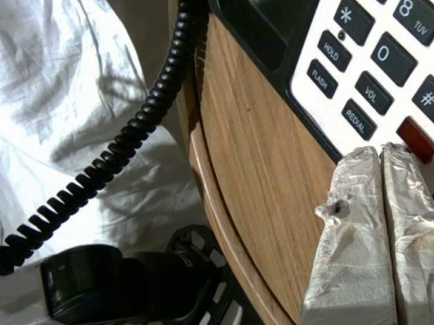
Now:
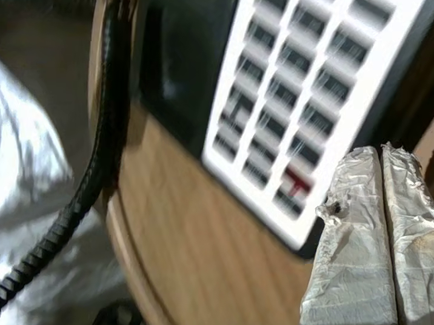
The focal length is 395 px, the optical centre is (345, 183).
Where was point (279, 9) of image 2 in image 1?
out of view
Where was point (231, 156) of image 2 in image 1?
[327, 92]
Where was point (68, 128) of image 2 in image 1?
[146, 43]
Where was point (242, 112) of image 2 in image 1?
[352, 37]
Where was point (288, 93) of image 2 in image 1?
[426, 14]
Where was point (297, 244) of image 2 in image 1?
hidden
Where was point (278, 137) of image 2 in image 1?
[399, 78]
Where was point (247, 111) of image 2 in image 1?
[358, 37]
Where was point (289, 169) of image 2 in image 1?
[408, 123]
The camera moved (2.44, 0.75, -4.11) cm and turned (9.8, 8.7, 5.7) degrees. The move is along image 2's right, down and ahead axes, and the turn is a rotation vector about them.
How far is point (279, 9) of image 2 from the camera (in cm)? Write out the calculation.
Match in image 1: out of view, so can't triangulate
Depth by eye ≈ 15.0 cm
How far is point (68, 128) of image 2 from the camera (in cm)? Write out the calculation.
Match in image 1: (146, 43)
Lens distortion: small
Corrected for the turn = (146, 43) rotated by (-9.8, -8.7, -5.7) degrees = (64, 130)
Parallax in x = 64 - 68 = -4 px, too small to triangulate
Depth by eye ≈ 44.4 cm
